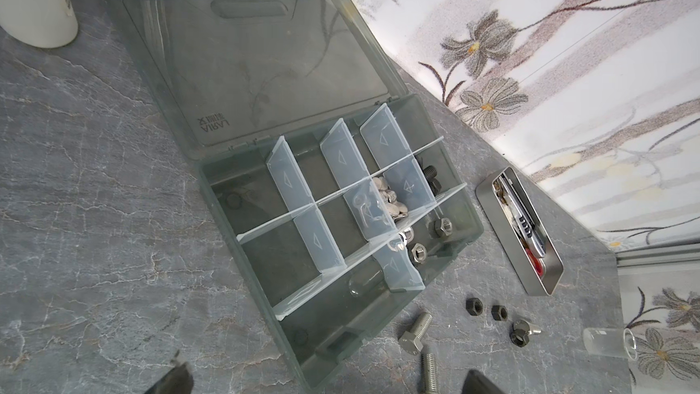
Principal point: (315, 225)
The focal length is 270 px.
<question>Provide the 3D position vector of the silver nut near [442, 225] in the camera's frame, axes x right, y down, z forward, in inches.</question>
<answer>(6.6, 0.0, 15.4)</answer>
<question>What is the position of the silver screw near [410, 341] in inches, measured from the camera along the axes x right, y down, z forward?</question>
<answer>(3.7, 4.8, 12.0)</answer>
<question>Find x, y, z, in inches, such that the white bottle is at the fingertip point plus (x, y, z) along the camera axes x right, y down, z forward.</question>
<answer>(-8.4, -7.7, 4.1)</answer>
